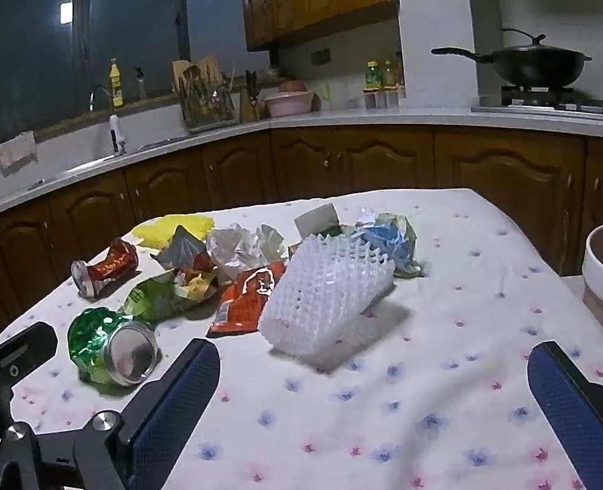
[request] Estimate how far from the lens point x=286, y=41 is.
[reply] 204.5 centimetres, roughly.
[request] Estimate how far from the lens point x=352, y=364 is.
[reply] 26.9 centimetres, roughly.
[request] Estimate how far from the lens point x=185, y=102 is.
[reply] 181.1 centimetres, roughly.
